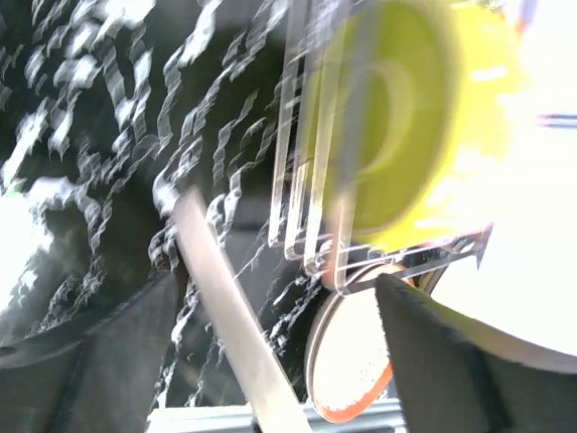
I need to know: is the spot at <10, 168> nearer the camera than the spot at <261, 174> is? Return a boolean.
True

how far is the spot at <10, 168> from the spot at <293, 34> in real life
Roughly 9.8 inches.

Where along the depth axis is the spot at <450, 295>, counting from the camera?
Roughly 26.2 inches.

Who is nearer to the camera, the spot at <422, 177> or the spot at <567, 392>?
The spot at <567, 392>.

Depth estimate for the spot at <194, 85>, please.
Roughly 11.6 inches.

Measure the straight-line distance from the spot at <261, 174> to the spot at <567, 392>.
Roughly 12.8 inches.

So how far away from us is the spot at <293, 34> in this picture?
Roughly 13.8 inches.

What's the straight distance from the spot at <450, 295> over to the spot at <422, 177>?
Roughly 19.5 inches.

